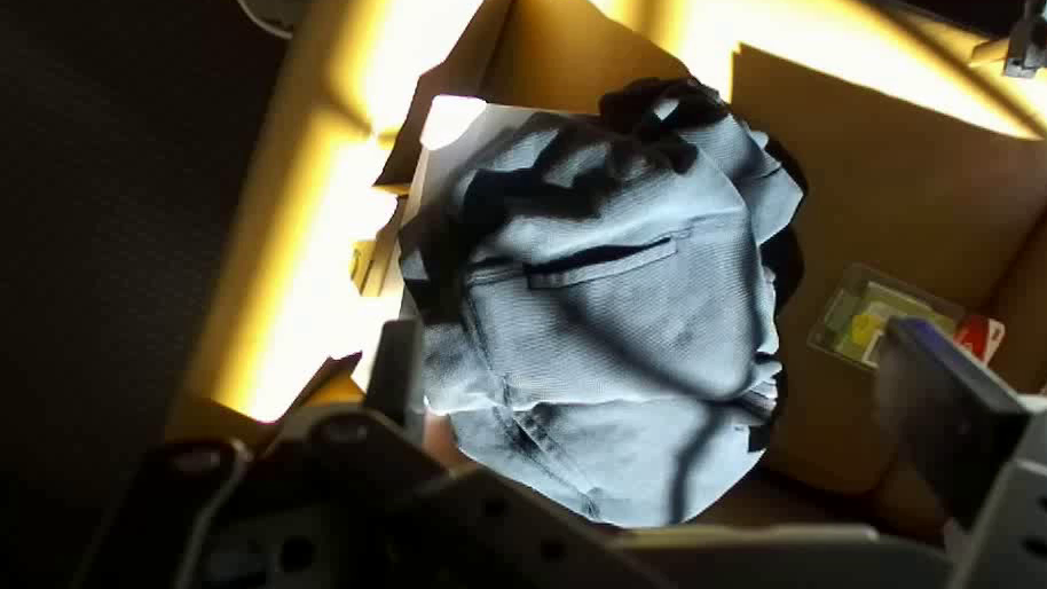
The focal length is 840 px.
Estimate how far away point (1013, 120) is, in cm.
76.6
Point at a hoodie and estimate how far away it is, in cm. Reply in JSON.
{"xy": [621, 315], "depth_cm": 65.5}
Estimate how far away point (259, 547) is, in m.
0.112
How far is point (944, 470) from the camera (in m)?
0.137
